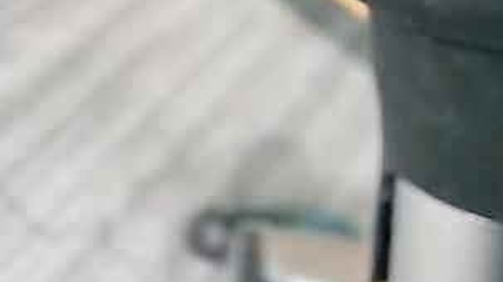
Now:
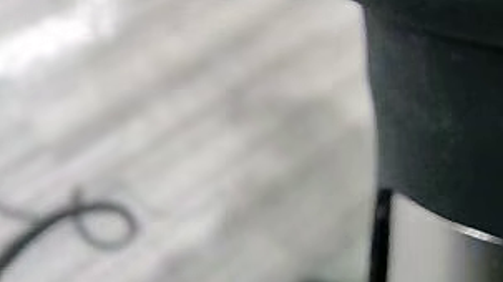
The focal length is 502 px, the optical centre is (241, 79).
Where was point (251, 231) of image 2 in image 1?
[113, 238]
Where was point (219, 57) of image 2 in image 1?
[53, 79]
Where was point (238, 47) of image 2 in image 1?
[70, 66]
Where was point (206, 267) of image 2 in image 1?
out of view
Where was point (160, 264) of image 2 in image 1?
out of view
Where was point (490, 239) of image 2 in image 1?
on the gripper
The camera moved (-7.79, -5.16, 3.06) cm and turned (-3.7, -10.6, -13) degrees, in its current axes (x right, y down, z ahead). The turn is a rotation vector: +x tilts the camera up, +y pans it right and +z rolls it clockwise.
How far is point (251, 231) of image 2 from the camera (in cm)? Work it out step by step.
In image 1: (113, 238)
Lens distortion: small
Without the rotation = (113, 238) rotated by (3.7, 10.6, 13) degrees = (182, 178)
Shift in x = 182 - 251 = -69 px
Pixels from centre = 182 - 241 = -59 px
Depth = (focal length × move right - pixels from centre × move ahead) / shift = (502 × (-7.79) - (-59) × 3.06) / (-69) = (-3910.58 - (-180.54)) / (-69) = -3730.04 / (-69) = 54.1 cm
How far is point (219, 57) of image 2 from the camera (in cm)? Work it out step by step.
In image 1: (53, 79)
Lens distortion: small
Without the rotation = (53, 79) rotated by (3.7, 10.6, 13) degrees = (160, 17)
Shift in x = 160 - 219 = -59 px
Pixels from centre = 160 - 241 = -81 px
Depth = (focal length × move right - pixels from centre × move ahead) / shift = (502 × (-7.79) - (-81) × 3.06) / (-59) = (-3910.58 - (-247.86)) / (-59) = -3662.72 / (-59) = 62.1 cm
